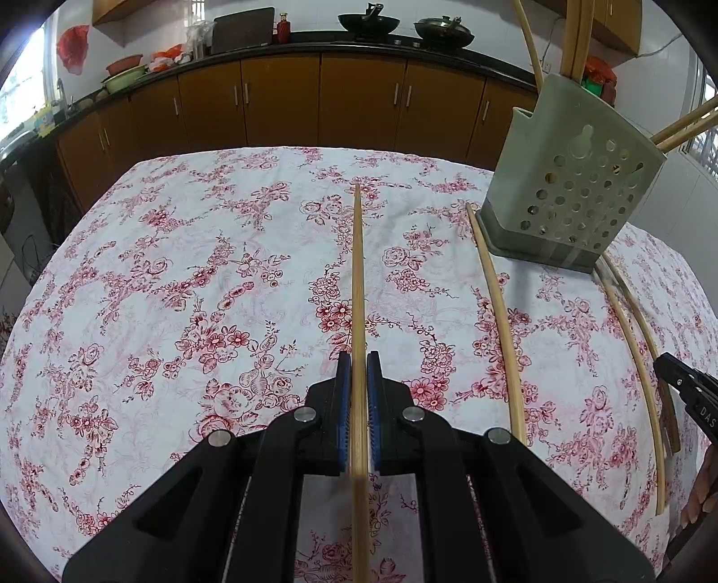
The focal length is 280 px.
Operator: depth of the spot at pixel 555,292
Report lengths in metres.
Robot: 0.175 metres
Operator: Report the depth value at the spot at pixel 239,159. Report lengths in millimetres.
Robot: 265 millimetres
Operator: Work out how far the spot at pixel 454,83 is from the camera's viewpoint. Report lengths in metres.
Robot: 0.939 metres
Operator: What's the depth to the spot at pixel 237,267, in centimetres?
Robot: 16.4 centimetres
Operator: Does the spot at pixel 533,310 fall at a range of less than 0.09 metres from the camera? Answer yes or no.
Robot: no
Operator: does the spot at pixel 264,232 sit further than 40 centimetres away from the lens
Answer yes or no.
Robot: no
